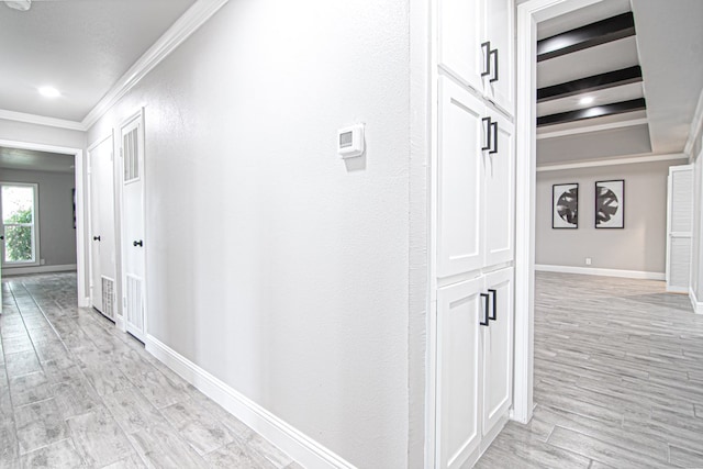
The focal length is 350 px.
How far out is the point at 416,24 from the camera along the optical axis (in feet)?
3.99

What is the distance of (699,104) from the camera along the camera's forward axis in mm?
4164

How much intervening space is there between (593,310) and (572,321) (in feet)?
2.52

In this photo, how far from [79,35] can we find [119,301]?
2.70m

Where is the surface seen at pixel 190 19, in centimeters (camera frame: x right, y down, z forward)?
(-110, -147, 239)

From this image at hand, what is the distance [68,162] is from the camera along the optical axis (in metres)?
7.29

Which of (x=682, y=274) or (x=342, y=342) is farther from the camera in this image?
(x=682, y=274)

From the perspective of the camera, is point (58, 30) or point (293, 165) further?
point (58, 30)

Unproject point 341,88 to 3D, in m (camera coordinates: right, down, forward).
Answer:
(-0.04, -0.60, 1.44)

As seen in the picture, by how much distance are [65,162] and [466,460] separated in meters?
8.99

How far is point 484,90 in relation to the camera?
62.5 inches

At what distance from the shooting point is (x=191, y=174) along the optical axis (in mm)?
2506

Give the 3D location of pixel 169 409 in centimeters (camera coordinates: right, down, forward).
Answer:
(-113, 108, 217)

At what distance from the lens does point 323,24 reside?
4.94ft

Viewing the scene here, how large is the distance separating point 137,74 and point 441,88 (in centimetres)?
316

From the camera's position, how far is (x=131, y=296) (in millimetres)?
3627

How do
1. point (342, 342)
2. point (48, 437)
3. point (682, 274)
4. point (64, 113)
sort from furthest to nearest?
point (682, 274), point (64, 113), point (48, 437), point (342, 342)

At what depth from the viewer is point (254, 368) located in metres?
1.96

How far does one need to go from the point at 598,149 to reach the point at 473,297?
740 cm

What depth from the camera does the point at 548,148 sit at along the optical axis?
7.76 meters

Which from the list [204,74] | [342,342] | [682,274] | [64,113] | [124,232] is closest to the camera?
[342,342]

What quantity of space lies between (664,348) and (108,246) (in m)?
6.02

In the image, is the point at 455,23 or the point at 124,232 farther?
the point at 124,232
